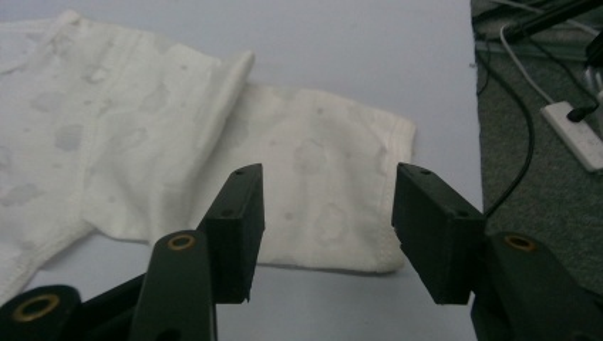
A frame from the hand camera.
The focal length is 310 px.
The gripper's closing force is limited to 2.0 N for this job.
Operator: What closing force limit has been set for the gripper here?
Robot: 2.0 N
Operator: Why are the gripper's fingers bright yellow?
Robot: They aren't; they're dark, nearly black.
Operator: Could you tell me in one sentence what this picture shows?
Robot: A dark two-fingered gripper is held over a pale fabric item with faint grey patches, lying on a white table, with cables and a carpeted floor off to the right.
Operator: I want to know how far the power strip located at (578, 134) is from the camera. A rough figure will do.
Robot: 865 millimeters
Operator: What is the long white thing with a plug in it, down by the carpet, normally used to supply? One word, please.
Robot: Electricity
